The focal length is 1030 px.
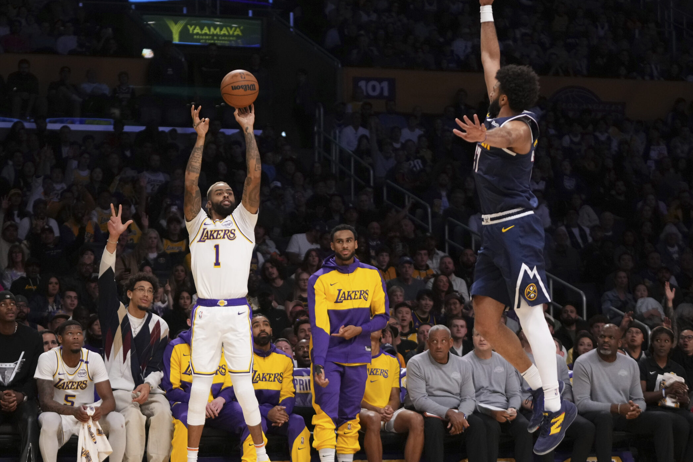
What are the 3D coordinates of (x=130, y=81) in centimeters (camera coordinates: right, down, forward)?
(-366, -253, 1752)

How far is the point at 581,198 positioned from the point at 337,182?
13.1ft

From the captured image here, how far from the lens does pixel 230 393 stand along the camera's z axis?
949 centimetres

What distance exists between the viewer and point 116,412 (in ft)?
30.0

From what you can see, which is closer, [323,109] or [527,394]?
[527,394]

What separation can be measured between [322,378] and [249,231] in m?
1.53

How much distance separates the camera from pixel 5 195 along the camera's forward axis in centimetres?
1382

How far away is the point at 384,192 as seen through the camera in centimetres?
1651

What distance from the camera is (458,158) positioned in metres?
17.4

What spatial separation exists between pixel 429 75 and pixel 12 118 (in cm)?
777

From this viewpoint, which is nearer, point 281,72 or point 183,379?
point 183,379

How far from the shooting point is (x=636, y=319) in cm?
1369

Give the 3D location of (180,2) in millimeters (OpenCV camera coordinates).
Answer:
(-3031, -4175, 18947)

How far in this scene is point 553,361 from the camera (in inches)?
246

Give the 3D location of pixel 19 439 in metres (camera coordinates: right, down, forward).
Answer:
(-2.87, 1.82, 9.01)

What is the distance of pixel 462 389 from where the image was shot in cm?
1016

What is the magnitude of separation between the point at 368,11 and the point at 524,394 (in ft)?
38.9

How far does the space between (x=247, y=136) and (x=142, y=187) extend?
236 inches

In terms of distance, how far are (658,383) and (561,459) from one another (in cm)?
138

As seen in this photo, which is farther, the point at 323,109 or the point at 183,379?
the point at 323,109

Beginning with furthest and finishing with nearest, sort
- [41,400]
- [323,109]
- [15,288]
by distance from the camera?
[323,109], [15,288], [41,400]

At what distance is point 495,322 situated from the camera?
6.27 meters

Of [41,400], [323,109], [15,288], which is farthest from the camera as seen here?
[323,109]
